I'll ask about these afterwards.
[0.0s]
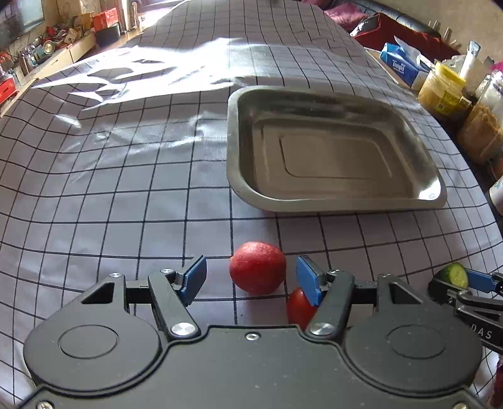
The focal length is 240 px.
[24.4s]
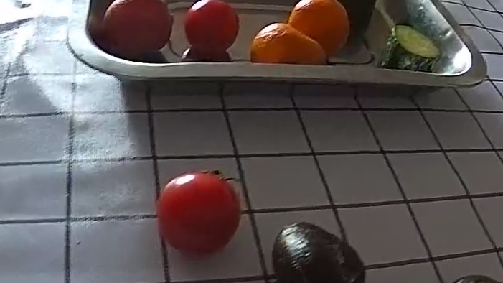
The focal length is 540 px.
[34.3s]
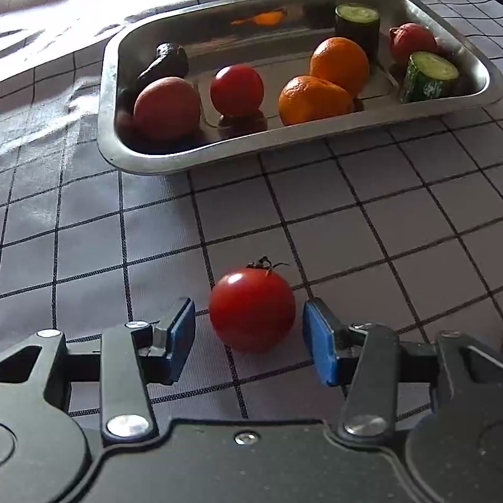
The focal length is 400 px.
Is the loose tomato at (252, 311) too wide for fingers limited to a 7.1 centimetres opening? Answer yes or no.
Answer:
no
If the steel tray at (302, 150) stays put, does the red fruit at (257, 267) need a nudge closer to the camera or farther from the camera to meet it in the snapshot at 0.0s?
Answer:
farther
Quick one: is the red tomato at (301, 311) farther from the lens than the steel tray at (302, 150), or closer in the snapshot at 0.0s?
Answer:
closer
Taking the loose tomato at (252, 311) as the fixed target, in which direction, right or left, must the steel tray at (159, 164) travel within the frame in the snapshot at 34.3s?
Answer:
right
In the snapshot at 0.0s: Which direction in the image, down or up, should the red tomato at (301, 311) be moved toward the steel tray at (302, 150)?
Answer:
up
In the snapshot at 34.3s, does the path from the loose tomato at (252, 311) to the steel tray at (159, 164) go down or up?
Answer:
up
